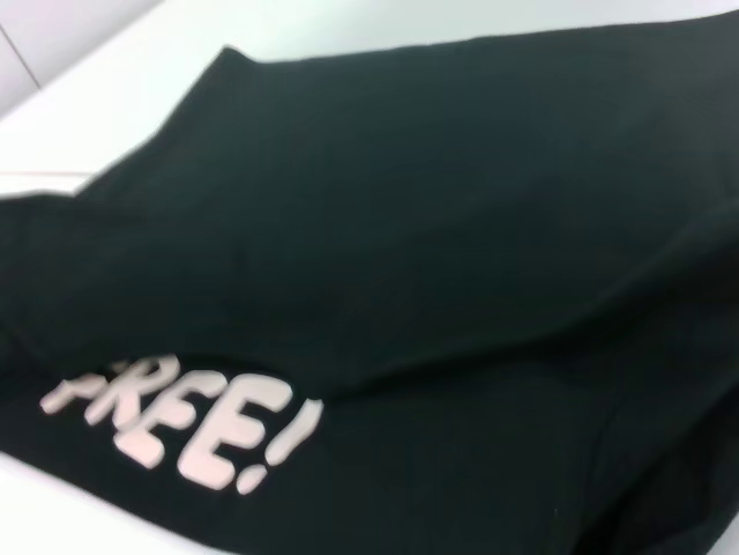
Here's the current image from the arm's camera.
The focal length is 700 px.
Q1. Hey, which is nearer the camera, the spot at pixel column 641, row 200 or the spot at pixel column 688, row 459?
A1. the spot at pixel column 688, row 459

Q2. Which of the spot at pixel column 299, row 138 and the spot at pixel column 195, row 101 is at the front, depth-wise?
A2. the spot at pixel column 299, row 138

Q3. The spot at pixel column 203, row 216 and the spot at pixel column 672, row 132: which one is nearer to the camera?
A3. the spot at pixel column 672, row 132

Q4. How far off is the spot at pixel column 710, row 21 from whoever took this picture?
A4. approx. 18.2in

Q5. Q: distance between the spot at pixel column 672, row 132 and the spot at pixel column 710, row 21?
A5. approx. 5.3in

